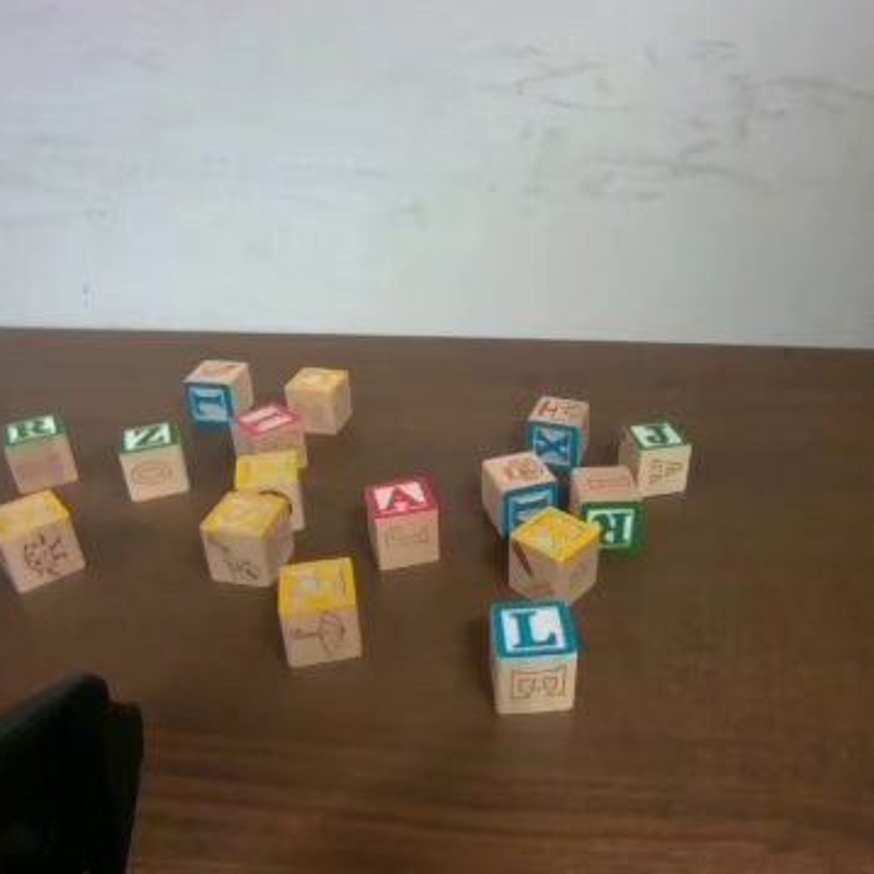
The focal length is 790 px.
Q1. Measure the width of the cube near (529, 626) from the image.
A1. 3.1 centimeters

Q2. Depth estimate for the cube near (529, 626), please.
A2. 30.2 centimeters

